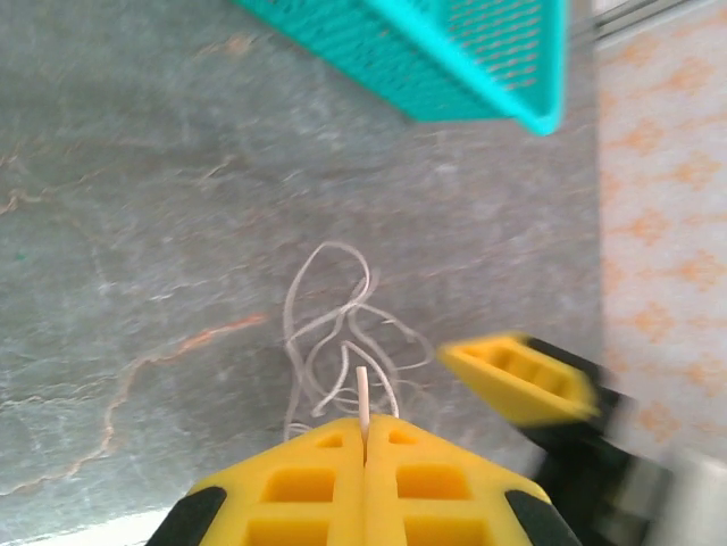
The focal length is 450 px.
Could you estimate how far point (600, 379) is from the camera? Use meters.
roughly 0.186 m
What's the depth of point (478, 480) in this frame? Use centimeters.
roughly 6.6 cm
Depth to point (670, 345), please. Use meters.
roughly 0.629 m
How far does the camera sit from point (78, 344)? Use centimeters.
roughly 20.9 cm
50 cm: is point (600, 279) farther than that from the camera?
yes
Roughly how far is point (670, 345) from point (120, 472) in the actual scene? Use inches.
roughly 27.4 in
